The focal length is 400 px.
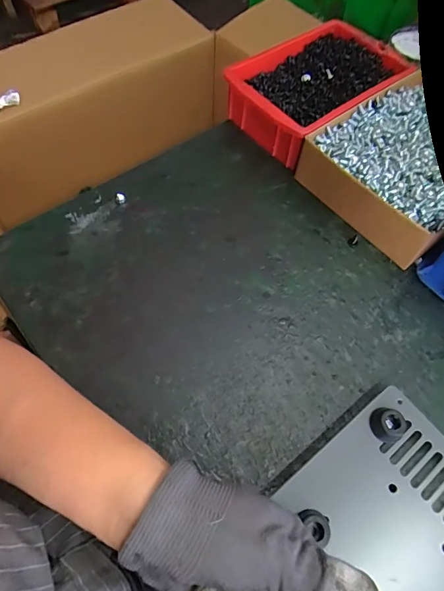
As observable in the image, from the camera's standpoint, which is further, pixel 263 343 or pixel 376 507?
pixel 263 343

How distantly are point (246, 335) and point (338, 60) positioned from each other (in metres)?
0.369

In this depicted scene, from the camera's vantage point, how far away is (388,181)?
0.382 meters

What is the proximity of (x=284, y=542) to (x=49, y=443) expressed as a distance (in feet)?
0.471

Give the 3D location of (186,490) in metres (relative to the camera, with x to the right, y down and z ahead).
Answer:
(-0.019, 0.104, 0.212)

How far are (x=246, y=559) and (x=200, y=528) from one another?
0.026m

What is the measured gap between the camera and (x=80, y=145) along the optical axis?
762 millimetres

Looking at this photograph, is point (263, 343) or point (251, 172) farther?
point (251, 172)

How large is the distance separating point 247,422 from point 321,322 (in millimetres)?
114

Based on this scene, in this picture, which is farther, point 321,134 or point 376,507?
point 321,134

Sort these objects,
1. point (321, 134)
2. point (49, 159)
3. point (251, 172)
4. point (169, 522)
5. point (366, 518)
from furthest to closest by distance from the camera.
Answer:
point (49, 159) > point (251, 172) > point (321, 134) > point (366, 518) > point (169, 522)

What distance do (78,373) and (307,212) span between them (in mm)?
278

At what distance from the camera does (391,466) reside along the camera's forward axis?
296mm

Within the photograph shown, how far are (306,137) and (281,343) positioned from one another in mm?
212

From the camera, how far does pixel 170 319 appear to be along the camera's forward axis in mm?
360

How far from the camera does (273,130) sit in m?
0.433

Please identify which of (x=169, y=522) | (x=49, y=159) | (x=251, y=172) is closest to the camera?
(x=169, y=522)

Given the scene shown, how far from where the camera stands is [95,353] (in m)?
0.343

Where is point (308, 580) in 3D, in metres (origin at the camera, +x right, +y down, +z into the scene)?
(0.041, 0.135, 0.189)

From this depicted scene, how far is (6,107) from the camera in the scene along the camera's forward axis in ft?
2.089

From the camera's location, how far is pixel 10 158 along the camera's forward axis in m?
0.710

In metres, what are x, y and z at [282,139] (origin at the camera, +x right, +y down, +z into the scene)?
(0.067, -0.172, 0.439)

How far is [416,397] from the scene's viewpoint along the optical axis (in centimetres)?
33.7
